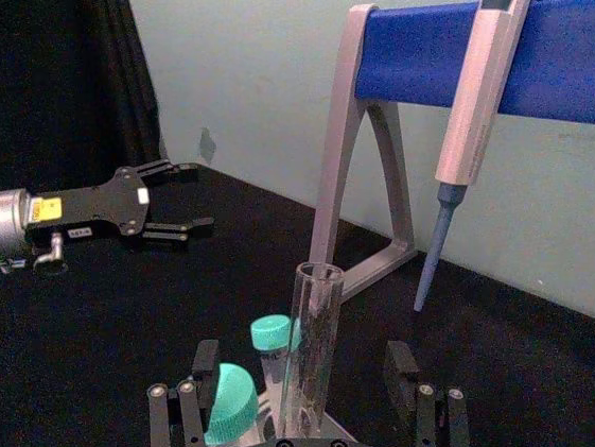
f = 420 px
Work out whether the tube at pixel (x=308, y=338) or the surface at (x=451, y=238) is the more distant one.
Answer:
the surface at (x=451, y=238)
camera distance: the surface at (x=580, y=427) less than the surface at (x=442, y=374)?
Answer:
yes
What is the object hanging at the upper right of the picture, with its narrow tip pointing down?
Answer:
A pipette
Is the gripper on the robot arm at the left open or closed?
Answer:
It is open, with its two fingers spread apart.
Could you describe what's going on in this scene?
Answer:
A robot workspace with a black surface is set up with lab equipment, including a pipette hanging from a stand, a clear tube and containers with teal caps. Another robot arm with a two-fingered gripper reaches in from the left. A pale wall and a dark curtain are in the background.
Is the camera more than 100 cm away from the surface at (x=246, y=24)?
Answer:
no
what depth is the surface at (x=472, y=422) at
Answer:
30.1 cm
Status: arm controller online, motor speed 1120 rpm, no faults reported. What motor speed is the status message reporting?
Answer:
The reported motor speed is 1120 rpm.
